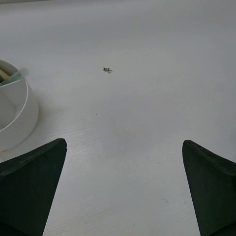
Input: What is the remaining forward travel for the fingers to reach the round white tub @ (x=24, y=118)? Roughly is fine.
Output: 11cm.
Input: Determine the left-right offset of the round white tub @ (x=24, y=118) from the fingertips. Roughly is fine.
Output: 16cm left.
